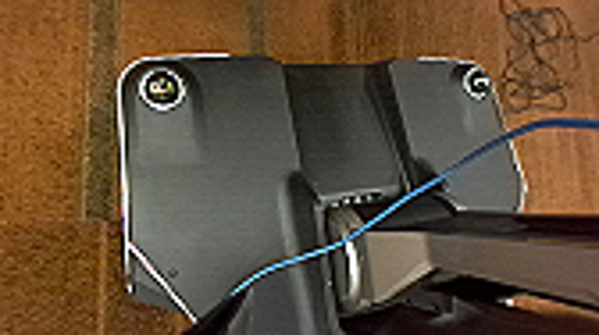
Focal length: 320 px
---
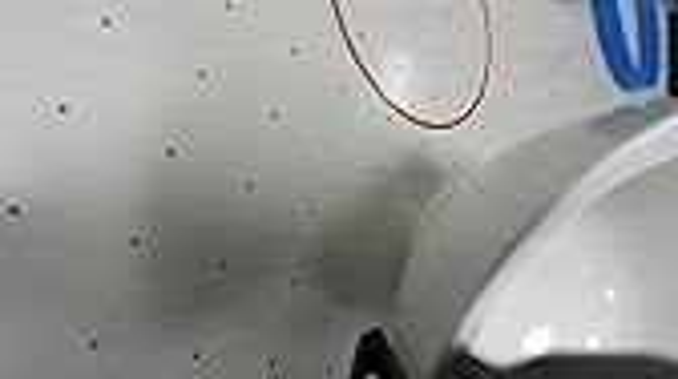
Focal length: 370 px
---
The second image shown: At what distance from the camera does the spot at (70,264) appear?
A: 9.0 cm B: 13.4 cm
A
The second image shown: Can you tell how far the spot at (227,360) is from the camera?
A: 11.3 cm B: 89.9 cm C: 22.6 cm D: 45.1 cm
A
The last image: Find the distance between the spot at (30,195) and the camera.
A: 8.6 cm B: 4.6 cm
A
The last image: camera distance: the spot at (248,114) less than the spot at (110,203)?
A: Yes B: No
B
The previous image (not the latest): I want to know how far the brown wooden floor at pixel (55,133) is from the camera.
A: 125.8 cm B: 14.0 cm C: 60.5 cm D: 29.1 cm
C
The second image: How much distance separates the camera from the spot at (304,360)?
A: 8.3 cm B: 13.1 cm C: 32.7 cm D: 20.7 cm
B
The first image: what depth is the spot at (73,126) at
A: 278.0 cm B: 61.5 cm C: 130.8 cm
B
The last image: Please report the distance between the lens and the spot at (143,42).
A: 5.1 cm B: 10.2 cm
B
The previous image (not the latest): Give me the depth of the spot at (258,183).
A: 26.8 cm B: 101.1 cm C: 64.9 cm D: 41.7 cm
D
